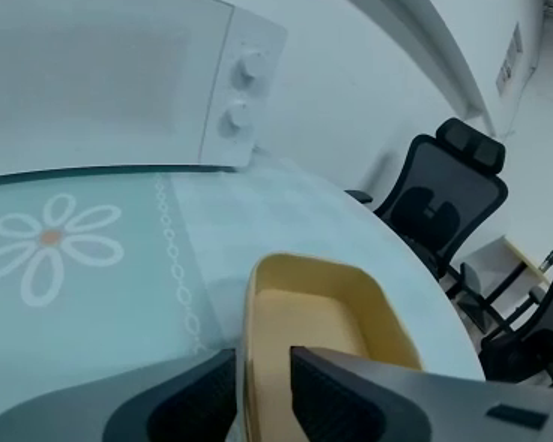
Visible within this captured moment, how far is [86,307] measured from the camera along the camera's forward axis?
5.12 inches

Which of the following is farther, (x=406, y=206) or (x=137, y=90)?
(x=406, y=206)

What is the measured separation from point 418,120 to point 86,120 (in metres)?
1.547

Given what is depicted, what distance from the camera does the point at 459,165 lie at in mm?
928

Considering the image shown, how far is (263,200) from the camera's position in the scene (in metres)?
0.364

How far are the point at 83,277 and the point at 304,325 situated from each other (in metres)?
0.183

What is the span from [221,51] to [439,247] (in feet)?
3.809

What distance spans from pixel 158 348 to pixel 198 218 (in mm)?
166

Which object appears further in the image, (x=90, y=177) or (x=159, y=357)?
(x=90, y=177)

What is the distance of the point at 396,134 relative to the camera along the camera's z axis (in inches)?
45.97

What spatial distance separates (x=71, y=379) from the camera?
88 mm

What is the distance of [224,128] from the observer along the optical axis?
0.342 m

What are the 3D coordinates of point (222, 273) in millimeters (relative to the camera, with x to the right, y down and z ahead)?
(-52, 50, 209)

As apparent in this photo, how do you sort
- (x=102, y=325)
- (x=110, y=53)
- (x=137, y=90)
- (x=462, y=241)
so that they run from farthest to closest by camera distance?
1. (x=462, y=241)
2. (x=137, y=90)
3. (x=110, y=53)
4. (x=102, y=325)

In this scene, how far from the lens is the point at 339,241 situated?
0.333 metres

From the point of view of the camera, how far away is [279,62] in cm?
32.1

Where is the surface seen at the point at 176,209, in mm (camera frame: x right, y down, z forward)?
(-125, -16, 267)

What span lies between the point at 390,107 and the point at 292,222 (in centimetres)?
104.9

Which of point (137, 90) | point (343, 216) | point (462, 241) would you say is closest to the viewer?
point (137, 90)

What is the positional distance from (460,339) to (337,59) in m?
0.915

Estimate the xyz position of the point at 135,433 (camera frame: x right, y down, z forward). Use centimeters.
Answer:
(-3.3, 5.0, 3.4)

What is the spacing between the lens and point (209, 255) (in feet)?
0.730
